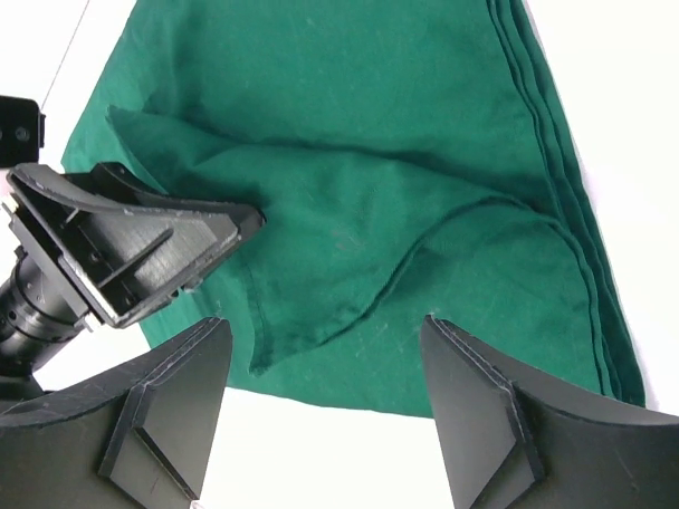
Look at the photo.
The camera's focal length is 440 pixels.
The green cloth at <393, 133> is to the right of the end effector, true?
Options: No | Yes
Yes
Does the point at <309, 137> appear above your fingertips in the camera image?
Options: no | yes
yes
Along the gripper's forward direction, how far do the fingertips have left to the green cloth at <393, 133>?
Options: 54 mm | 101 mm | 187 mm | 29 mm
101 mm
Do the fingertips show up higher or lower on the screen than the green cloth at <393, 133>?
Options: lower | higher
lower
